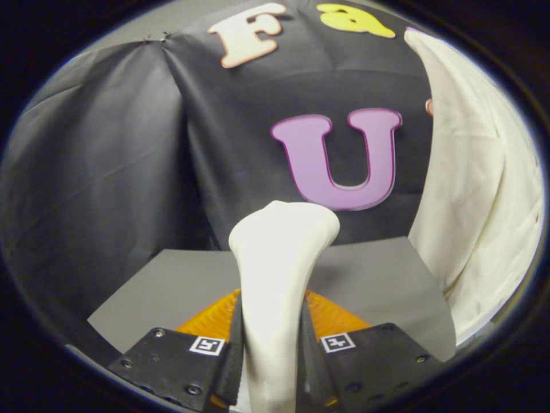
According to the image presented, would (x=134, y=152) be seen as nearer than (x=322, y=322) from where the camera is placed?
No

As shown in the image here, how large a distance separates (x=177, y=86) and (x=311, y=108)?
1.382 feet

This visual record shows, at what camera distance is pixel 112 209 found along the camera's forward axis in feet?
1.135

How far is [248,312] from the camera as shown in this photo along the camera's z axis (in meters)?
0.102

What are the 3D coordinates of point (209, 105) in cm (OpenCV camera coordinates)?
(-19.0, -34.3, 45.6)

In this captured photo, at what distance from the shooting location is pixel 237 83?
0.420 meters

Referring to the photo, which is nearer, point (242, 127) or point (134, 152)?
point (134, 152)

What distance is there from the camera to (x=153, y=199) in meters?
0.423

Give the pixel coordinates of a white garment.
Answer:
(482, 189)

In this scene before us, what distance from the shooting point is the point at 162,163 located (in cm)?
42.8

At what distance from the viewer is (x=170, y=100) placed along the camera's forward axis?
39.9 cm

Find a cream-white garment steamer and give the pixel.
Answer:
(276, 269)

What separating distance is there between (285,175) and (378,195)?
0.891 feet

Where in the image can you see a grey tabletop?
(362, 281)

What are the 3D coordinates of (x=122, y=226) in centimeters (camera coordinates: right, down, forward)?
(-39.8, 5.4, 37.0)

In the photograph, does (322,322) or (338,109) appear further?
(338,109)

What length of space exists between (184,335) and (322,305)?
0.294 ft

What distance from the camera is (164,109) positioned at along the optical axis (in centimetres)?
39.6

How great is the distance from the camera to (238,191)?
1.818ft

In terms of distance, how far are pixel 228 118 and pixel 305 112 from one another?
0.216 meters
